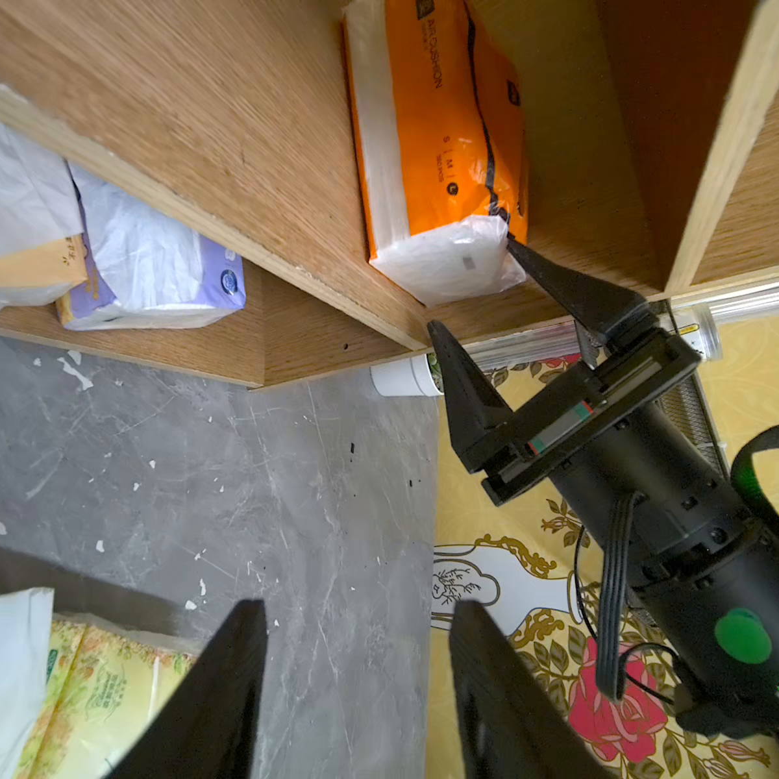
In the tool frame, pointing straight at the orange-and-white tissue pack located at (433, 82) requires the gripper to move up.
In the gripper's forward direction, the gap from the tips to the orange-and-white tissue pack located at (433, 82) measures 206 mm.
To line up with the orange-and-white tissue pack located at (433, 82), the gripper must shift right.
